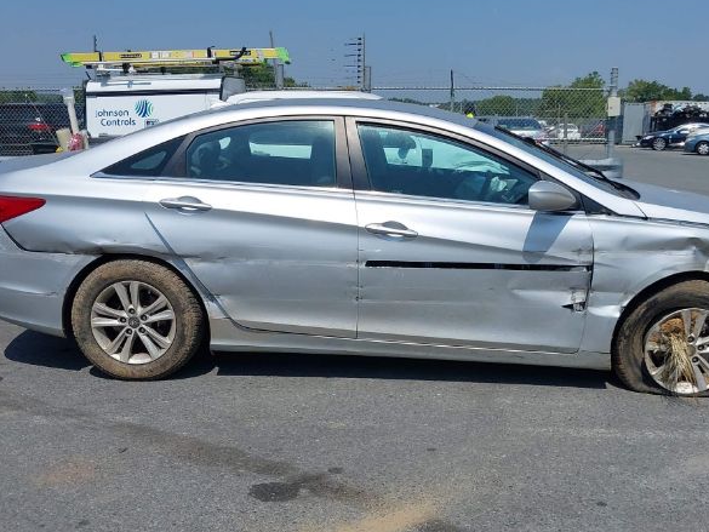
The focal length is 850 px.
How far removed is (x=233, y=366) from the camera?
5301 mm

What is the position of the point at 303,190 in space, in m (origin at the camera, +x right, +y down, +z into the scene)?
(-0.29, -0.42, 4.79)

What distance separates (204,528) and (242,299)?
1.71 meters

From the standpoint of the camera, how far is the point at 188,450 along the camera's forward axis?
13.4 feet

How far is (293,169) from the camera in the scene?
4883 mm

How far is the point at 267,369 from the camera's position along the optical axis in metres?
5.27

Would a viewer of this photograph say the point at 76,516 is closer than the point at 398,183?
Yes

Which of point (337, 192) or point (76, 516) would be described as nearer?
point (76, 516)

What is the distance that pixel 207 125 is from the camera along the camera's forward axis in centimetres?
499

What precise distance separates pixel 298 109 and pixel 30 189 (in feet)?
5.35

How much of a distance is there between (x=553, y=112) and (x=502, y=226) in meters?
10.9

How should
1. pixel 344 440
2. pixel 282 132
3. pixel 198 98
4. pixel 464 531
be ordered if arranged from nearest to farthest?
1. pixel 464 531
2. pixel 344 440
3. pixel 282 132
4. pixel 198 98

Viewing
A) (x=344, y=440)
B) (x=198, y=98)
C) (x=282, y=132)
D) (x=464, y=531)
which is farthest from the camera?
(x=198, y=98)

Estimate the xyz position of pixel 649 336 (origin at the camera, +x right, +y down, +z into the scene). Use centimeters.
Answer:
(164, 39, 470)

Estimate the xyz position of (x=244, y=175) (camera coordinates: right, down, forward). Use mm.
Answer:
(-635, -524, 4921)

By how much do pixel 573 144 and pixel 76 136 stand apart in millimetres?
8752

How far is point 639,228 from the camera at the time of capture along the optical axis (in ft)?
15.1

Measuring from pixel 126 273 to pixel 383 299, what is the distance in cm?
148

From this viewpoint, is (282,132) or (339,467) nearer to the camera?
(339,467)

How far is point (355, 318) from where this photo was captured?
4.77 metres

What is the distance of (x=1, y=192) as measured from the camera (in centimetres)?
506

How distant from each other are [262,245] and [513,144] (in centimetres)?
156

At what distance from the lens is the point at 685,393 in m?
4.76
